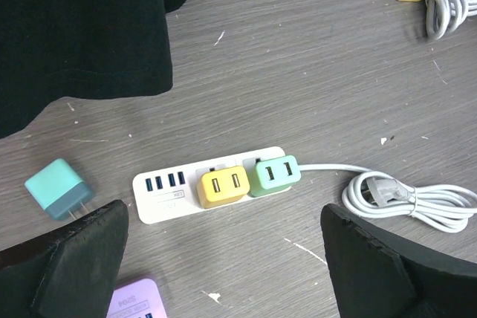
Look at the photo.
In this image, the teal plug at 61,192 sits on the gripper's left.
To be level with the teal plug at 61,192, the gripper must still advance 8.7cm.
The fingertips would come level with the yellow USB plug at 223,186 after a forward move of 8.0cm.
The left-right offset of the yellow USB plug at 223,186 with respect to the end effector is 0.2cm to the left.
